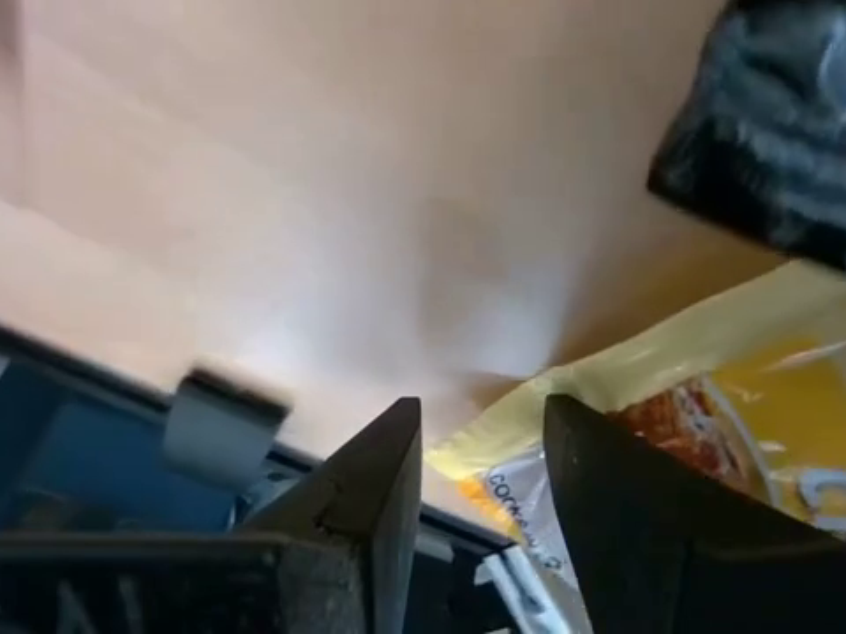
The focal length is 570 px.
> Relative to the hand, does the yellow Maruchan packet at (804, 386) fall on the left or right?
right
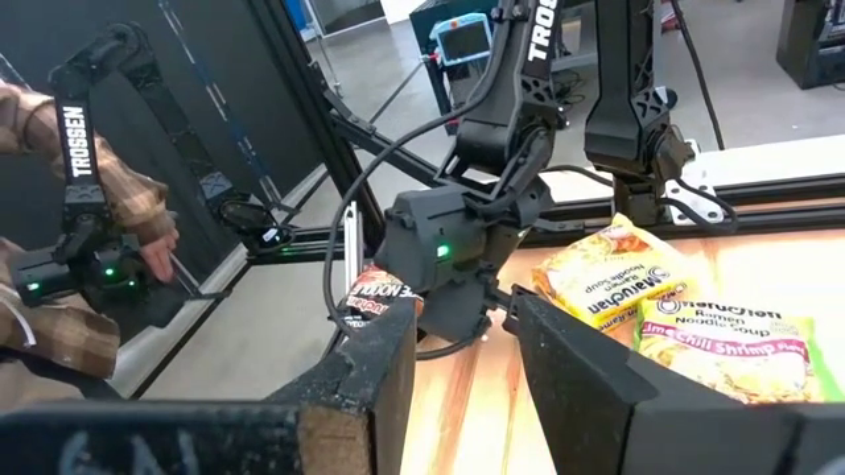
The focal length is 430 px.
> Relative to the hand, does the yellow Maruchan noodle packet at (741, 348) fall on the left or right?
right
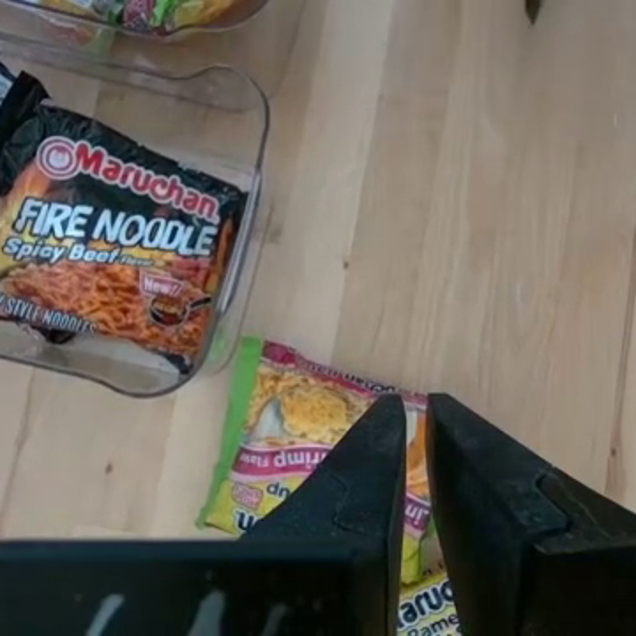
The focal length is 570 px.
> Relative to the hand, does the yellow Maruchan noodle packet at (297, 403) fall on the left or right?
left
